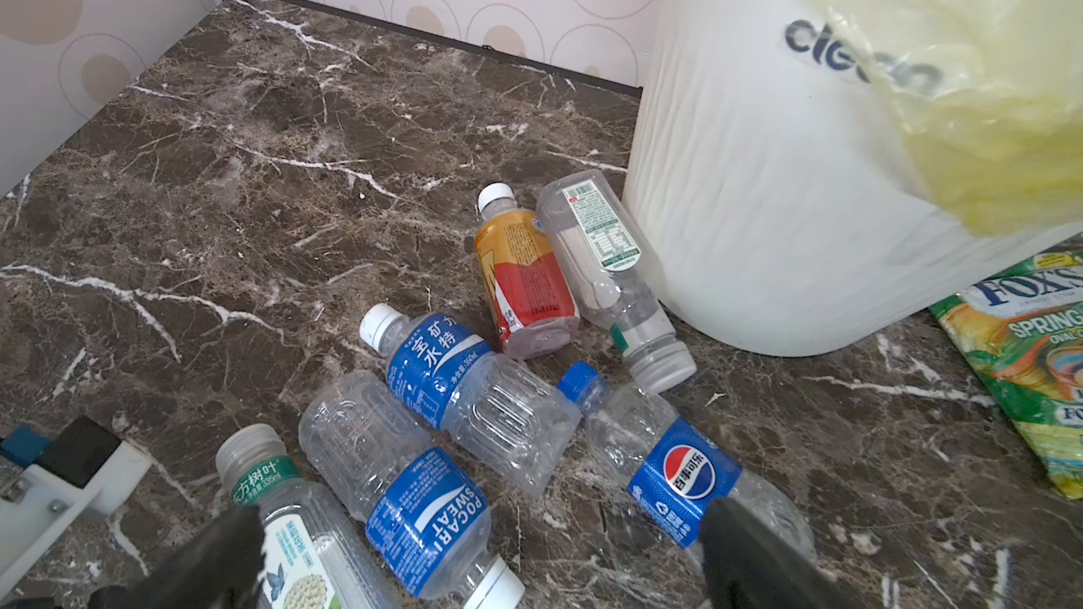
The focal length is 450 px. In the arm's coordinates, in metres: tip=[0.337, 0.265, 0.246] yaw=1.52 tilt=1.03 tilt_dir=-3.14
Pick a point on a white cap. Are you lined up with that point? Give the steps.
White cap: at (493, 600)
Spot straight below the gripper: (508, 555)
Offset right in the image ≈ -0.007 m
Offset up in the image ≈ -0.020 m
Image right, in the arm's axes = (cos(yaw), sin(yaw)) = (cos(1.52), sin(1.52)) = (0.051, 0.999)
Image up, in the arm's axes = (-sin(yaw), cos(yaw)) = (-0.999, 0.051)
Move = offset right · image right + offset up · image up = -0.007 · (0.051, 0.999) + (-0.020) · (-0.999, 0.051) = (0.020, -0.008) m
Target = tip + move = (0.337, 0.265) + (0.020, -0.008) = (0.357, 0.257) m
Length of the move = √(0.020² + (-0.008)²) = 0.022 m
Lined up (within 0.02 m)? 0.022 ≥ 0.02, so no
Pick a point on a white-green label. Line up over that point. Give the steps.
White-green label: at (606, 232)
Spot straight below the gripper: (508, 555)
Offset right in the image ≈ 0.081 m
Offset up in the image ≈ 0.186 m
Image right, in the arm's axes = (cos(yaw), sin(yaw)) = (cos(1.52), sin(1.52)) = (0.051, 0.999)
Image up, in the arm's axes = (-sin(yaw), cos(yaw)) = (-0.999, 0.051)
Move = offset right · image right + offset up · image up = 0.081 · (0.051, 0.999) + 0.186 · (-0.999, 0.051) = (-0.182, 0.090) m
Target = tip + move = (0.337, 0.265) + (-0.182, 0.090) = (0.155, 0.355) m
Length of the move = √((-0.182)² + 0.090²) = 0.203 m
Lined up to begin with (within 0.02 m)? 0.203 ≥ 0.02, so no
